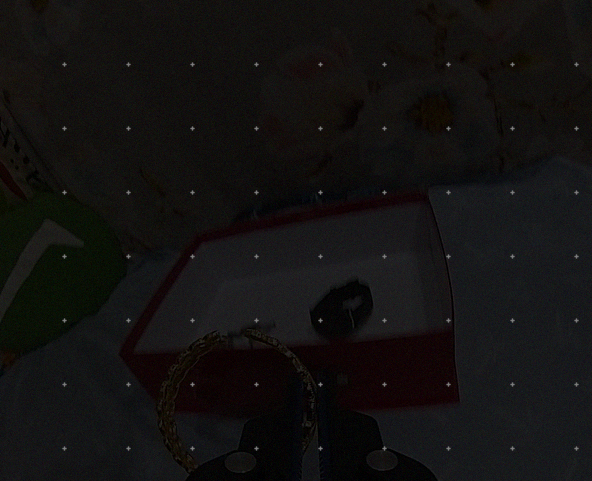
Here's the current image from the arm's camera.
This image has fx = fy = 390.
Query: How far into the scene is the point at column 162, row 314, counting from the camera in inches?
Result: 18.0
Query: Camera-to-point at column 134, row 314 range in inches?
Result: 23.5
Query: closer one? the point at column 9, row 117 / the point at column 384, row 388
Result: point at column 384, row 388
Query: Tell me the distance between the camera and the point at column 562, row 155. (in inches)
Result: 20.7
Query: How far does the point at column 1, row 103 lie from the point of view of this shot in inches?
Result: 23.0
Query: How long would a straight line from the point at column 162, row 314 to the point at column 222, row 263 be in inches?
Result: 5.8
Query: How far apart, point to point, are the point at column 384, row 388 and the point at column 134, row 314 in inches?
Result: 17.3
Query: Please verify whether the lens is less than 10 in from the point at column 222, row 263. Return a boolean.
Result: false
